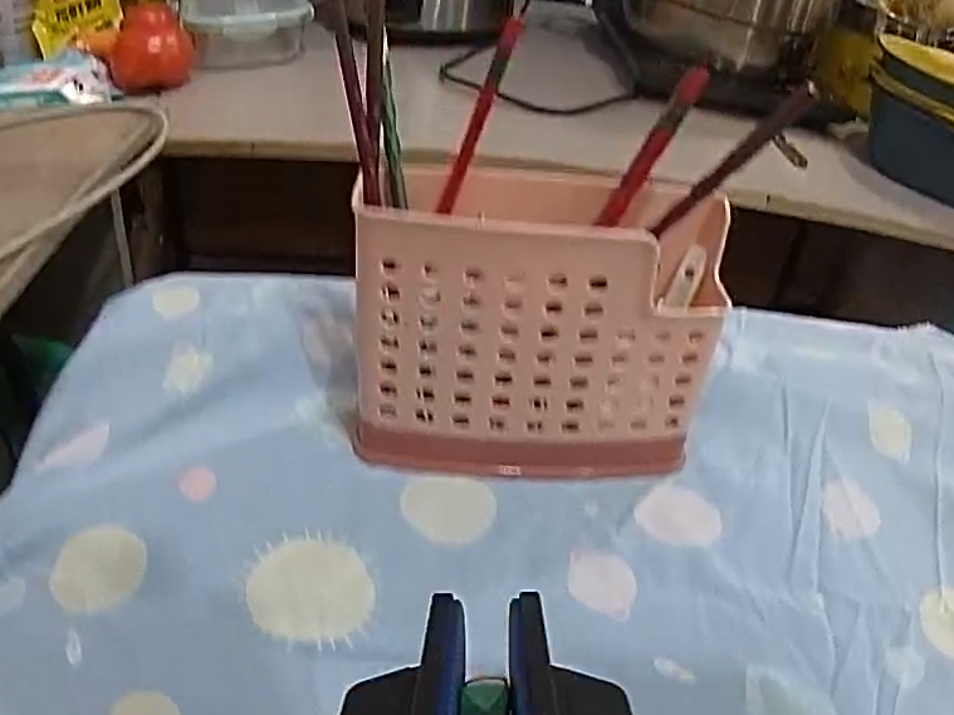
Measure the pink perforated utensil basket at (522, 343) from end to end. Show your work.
Real size ≈ 18.0 cm
Edge pixels: (356, 319), (722, 325)
Size in the image = √((722 − 356)² + (325 − 319)²) = 366 px
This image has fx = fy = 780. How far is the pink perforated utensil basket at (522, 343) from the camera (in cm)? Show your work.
Depth = focal length × real size / size in the image = 780 × 18.0 / 366 = 38.4 cm
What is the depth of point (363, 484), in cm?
40.2
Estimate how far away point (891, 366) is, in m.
0.509
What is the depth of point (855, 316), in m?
0.905
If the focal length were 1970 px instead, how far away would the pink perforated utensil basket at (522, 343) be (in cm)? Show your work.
Depth = focal length × real size / size in the image = 1970 × 18.0 / 366 = 96.9 cm
